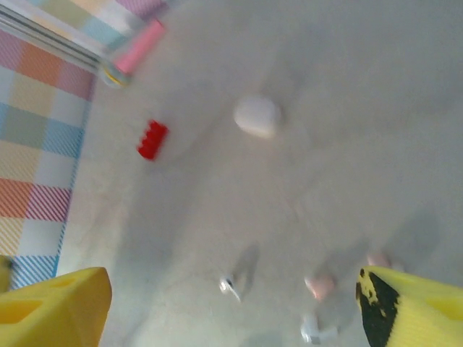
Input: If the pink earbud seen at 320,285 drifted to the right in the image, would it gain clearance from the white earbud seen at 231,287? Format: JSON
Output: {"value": "yes"}
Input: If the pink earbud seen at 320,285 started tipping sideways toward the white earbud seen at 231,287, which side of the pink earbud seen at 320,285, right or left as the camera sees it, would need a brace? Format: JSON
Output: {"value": "left"}
